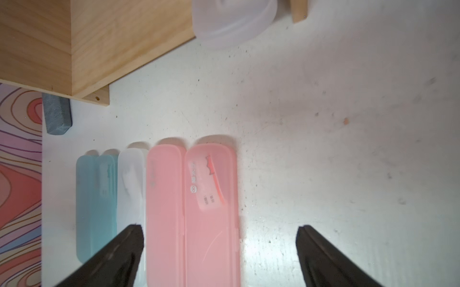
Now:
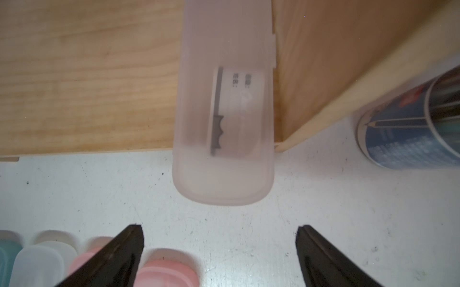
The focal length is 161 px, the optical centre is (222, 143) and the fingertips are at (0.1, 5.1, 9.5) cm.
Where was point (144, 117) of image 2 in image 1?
[172, 11]
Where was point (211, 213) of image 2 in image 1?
[240, 98]
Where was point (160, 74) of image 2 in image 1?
out of view
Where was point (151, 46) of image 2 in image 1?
out of view
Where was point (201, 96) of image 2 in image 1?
out of view
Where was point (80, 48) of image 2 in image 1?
out of view
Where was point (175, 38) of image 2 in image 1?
out of view
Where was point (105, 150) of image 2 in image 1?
[151, 48]
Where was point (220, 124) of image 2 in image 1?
out of view
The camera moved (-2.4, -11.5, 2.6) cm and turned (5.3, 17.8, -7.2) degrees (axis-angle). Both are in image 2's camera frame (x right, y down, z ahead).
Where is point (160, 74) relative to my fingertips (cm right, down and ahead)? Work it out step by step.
Match in image 1: out of view, so can't triangulate
Estimated depth ≈ 15.6 cm
Right of the camera ≈ -5.9 cm
Down from the camera ≈ -6.2 cm
Offset = (right, down, depth) - fingertips = (-5.9, -6.2, 15.6) - (0.1, 5.1, 9.5) = (-6.0, -11.3, 6.1) cm
Between the fingers? no
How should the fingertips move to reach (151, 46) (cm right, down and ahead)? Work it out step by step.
Match in image 1: out of view, so can't triangulate
Estimated depth ≈ 16.3 cm
Right of the camera ≈ -7.1 cm
Down from the camera ≈ -9.1 cm
Offset = (right, down, depth) - fingertips = (-7.1, -9.1, 16.3) - (0.1, 5.1, 9.5) = (-7.2, -14.2, 6.8) cm
Between the fingers? no
